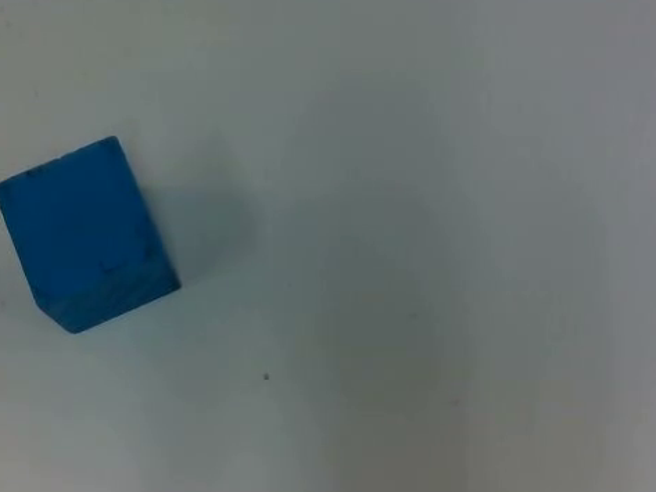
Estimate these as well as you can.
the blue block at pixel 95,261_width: 4.8 cm
